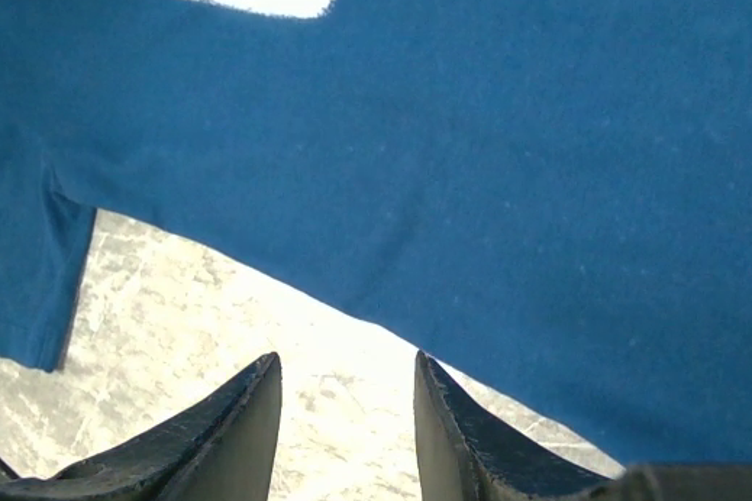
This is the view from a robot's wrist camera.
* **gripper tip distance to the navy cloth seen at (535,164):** 12.6 centimeters.
